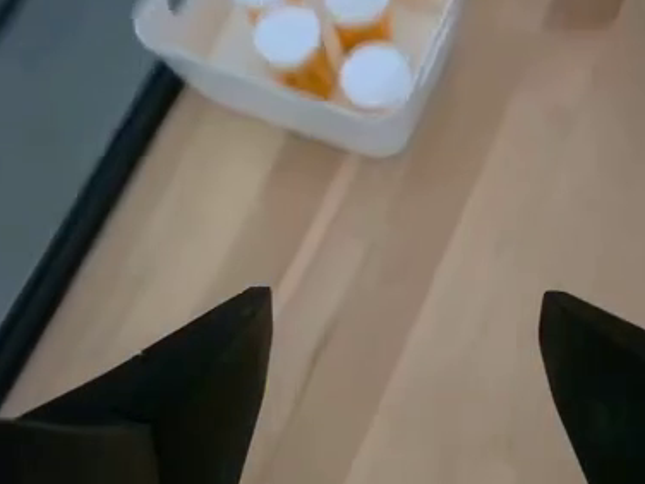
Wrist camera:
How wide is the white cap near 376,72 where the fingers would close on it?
4.3 cm.
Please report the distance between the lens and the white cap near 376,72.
33.1 cm.
